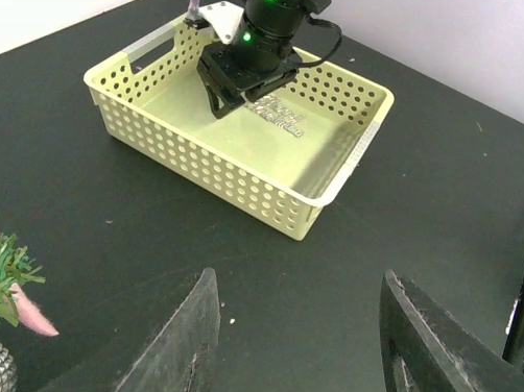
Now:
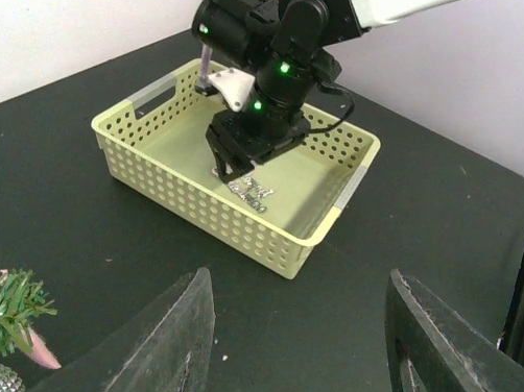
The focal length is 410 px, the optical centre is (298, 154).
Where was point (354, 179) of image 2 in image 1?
[366, 136]
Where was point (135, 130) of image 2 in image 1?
[132, 86]
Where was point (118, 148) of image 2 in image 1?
[114, 104]
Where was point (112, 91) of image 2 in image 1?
[106, 45]
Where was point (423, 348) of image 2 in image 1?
on the gripper
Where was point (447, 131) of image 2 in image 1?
[461, 86]
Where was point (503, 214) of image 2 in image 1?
[521, 172]
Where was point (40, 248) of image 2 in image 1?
[36, 210]
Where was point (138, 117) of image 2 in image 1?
[134, 71]
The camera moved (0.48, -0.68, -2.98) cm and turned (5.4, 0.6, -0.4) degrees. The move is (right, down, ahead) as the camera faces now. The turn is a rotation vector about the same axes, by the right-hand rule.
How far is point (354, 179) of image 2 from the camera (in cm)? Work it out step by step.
Match in image 1: (366, 136)
Lens distortion: small
Without the rotation = (366, 136) rotated by (-5.4, -0.6, 0.4) degrees = (362, 175)
Shift in x = 362 − 354 = 8 px, too small to triangulate
Depth by eye ≈ 46.2 cm
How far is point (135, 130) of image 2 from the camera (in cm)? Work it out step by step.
Match in image 1: (132, 86)
Lens distortion: small
Without the rotation = (132, 86) rotated by (-5.4, -0.6, 0.4) degrees = (129, 124)
Shift in x = 129 − 135 = -6 px, too small to triangulate
Depth by eye ≈ 52.5 cm
